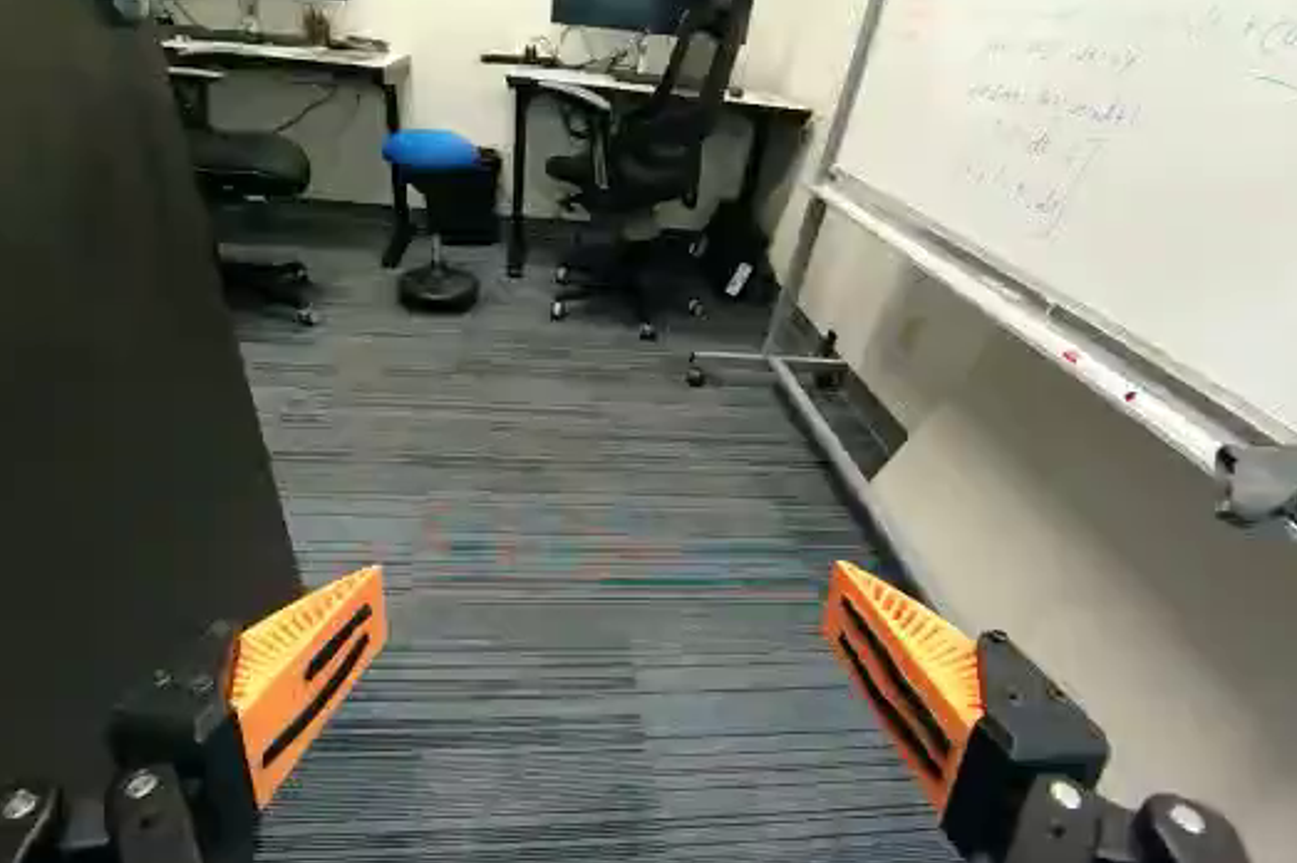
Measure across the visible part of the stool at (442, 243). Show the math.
Real size ≈ 60.1 cm
Edges: (442, 132), (442, 311)
Size in the image = 311 - 132 = 179 px
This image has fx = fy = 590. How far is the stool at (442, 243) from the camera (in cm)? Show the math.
Distance from the camera = focal length · real size / size in the image = 590 · 60.1 / 179 = 198.1 cm
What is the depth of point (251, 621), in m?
0.816
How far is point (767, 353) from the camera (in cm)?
200.4
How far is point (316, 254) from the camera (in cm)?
261.0
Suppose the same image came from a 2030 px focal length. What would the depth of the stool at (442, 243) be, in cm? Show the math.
Distance from the camera = focal length · real size / size in the image = 2030 · 60.1 / 179 = 681.6 cm
